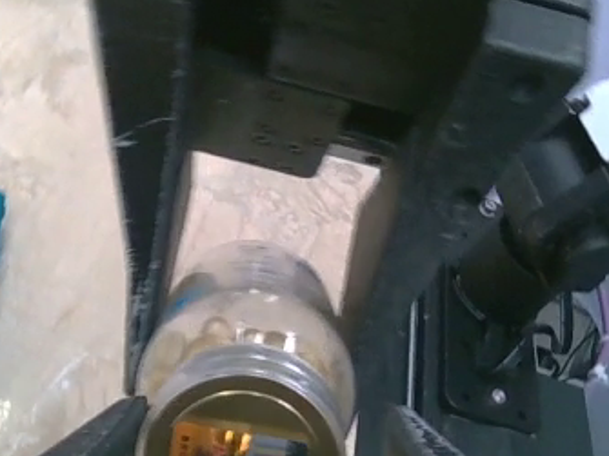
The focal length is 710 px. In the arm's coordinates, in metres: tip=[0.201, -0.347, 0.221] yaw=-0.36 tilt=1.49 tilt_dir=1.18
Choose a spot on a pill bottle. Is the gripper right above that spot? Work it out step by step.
Pill bottle: pixel (246, 369)
Going straight down, the gripper lands at: (265, 424)
Offset right in the picture: about -0.010 m
Offset up in the picture: about -0.002 m
Picture right, in the arm's axes = (cos(yaw), sin(yaw)) = (cos(-0.36), sin(-0.36)) = (0.936, -0.352)
Picture up, in the arm's axes = (-sin(yaw), cos(yaw)) = (0.352, 0.936)
Move = offset right * picture right + offset up * picture up = -0.010 * (0.936, -0.352) + (-0.002) * (0.352, 0.936) = (-0.010, 0.002) m
Target = tip + move = (0.201, -0.347) + (-0.010, 0.002) = (0.191, -0.345) m
Length of the move = sqrt((-0.010)^2 + 0.002^2) = 0.010 m
Lined up (within 0.02 m)? 0.010 < 0.02, so yes
